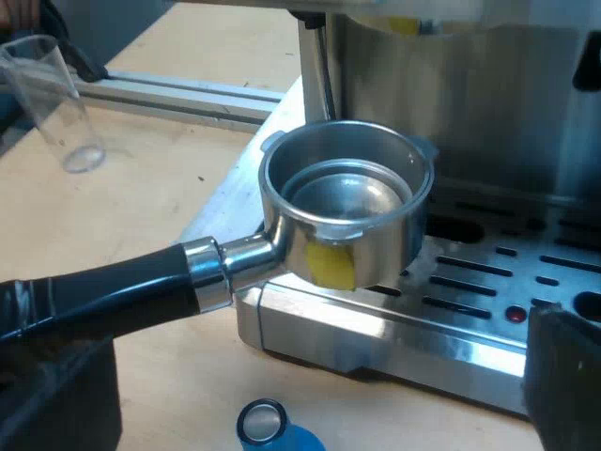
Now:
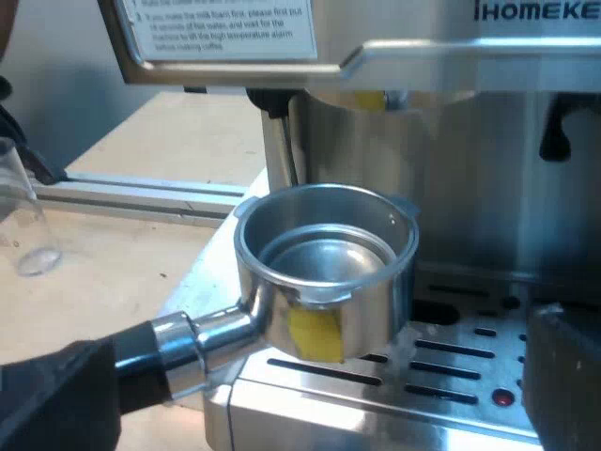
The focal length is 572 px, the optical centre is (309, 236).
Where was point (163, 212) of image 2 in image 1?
[201, 115]
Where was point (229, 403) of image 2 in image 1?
[259, 304]
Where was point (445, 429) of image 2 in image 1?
[457, 340]
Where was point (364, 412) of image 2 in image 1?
[383, 320]
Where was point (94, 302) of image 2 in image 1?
[136, 201]
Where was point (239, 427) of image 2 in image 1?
[268, 326]
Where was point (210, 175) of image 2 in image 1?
[248, 77]
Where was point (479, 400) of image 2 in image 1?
[492, 315]
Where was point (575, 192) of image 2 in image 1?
out of view
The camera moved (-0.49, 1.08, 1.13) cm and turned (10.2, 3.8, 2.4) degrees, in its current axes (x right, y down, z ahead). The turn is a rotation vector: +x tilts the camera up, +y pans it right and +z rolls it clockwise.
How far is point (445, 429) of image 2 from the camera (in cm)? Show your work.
In image 1: (457, 340)
Lens distortion: small
With the camera's turn undone = (457, 340) rotated by (-10.2, -3.8, -2.4) degrees = (430, 442)
Disparity in x = 430 - 445 = -15 px
Pixels from centre = 430 - 309 = 121 px
Depth = (focal length · move right - pixels from centre · move ahead) / disparity = (572 · (-0.49) - 121 · 1.13) / (-15) = (-280.28 - 136.73) / (-15) = -417.01 / (-15) = 27.8 cm
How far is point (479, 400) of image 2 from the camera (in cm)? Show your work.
In image 1: (492, 315)
Lens distortion: small
With the camera's turn undone = (492, 315) rotated by (-10.2, -3.8, -2.4) degrees = (463, 413)
Disparity in x = 463 - 479 = -16 px
Pixels from centre = 463 - 309 = 154 px
Depth = (focal length · move right - pixels from centre · move ahead) / disparity = (572 · (-0.49) - 154 · 1.13) / (-16) = (-280.28 - 174.02) / (-16) = -454.3 / (-16) = 28.4 cm
